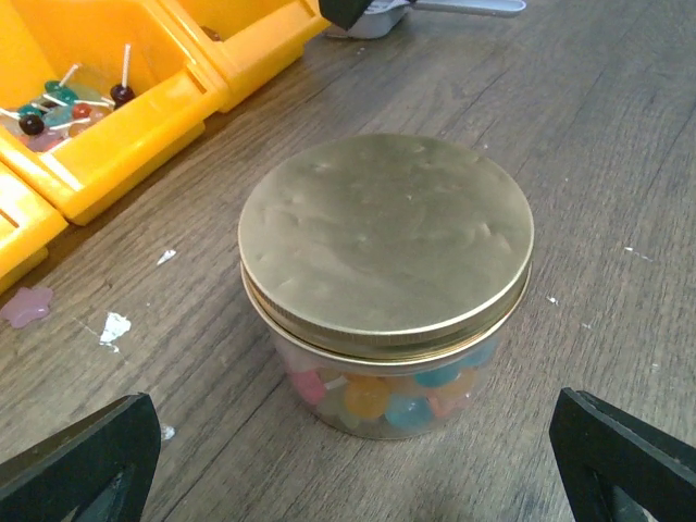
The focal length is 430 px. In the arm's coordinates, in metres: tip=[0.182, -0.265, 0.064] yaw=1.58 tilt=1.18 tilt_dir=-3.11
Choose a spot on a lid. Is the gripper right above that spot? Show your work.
Lid: at (385, 244)
Where the gripper would land: (367, 488)
Offset right in the picture ≈ 0.009 m
Offset up in the picture ≈ 0.041 m
Picture right, in the arm's axes = (cos(yaw), sin(yaw)) = (cos(1.58), sin(1.58)) = (-0.009, 1.000)
Picture up, in the arm's axes = (-sin(yaw), cos(yaw)) = (-1.000, -0.009)
Move = offset right × picture right + offset up × picture up = 0.009 × (-0.009, 1.000) + 0.041 × (-1.000, -0.009) = (-0.041, 0.009) m
Goal = tip + move = (0.182, -0.265) + (-0.041, 0.009) = (0.141, -0.256) m
Distance to move = √((-0.041)² + 0.009²) = 0.042 m
Lined up (within 0.02 m)? 0.042 ≥ 0.02, so no
